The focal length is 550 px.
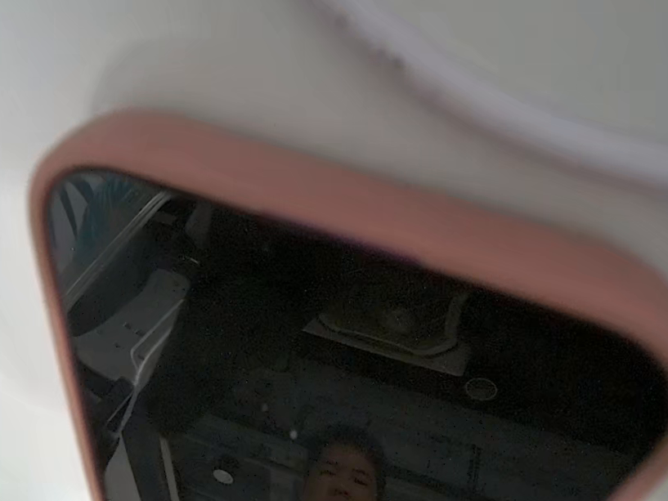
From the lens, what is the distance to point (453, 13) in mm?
52

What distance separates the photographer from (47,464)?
0.389 feet

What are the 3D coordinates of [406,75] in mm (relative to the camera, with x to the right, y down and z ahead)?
(6, -15, 55)

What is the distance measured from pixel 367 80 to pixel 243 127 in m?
0.01

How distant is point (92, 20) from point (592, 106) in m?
0.05

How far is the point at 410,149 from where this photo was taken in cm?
5.9

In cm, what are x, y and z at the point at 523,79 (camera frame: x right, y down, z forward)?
(1.7, -1.4, 5.3)

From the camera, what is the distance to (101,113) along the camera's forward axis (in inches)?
2.52

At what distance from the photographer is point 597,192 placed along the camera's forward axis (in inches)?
2.23

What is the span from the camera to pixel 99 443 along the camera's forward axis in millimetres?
88

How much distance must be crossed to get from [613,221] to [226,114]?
4.1 cm

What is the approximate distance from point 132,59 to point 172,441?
0.174 feet

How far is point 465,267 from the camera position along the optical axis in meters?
0.06

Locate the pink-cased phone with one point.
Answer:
(355, 372)

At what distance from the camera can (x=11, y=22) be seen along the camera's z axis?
0.198ft
